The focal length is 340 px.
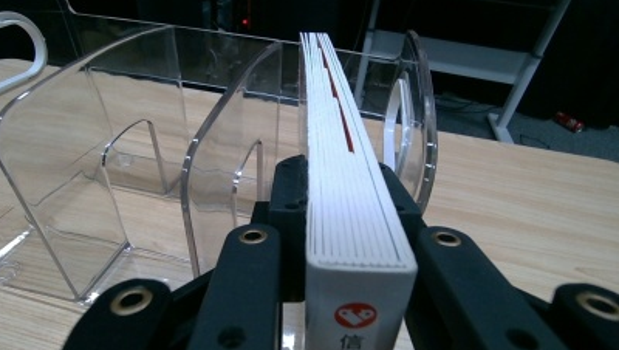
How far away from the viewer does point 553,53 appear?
1.66 metres

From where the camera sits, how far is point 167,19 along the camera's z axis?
1.34 meters

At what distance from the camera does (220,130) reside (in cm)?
14.0

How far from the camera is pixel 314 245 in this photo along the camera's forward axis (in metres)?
0.06

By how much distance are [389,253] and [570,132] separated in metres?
2.18

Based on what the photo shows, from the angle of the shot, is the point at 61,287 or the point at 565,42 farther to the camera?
the point at 565,42

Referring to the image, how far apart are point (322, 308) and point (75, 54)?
275 mm

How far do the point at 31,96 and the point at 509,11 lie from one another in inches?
70.71

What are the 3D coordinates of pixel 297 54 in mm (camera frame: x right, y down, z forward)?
(-8, -81, 226)

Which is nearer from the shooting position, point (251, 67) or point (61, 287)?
point (251, 67)

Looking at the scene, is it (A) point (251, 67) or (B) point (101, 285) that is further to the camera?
(B) point (101, 285)

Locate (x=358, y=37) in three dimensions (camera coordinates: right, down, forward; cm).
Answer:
(23.9, -67.3, 165.2)

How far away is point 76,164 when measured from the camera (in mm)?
169

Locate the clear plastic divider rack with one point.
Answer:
(98, 175)

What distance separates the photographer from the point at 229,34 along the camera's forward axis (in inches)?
8.83

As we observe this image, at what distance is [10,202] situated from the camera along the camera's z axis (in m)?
0.26

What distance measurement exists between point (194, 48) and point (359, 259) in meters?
0.22

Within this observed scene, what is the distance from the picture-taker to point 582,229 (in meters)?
0.28
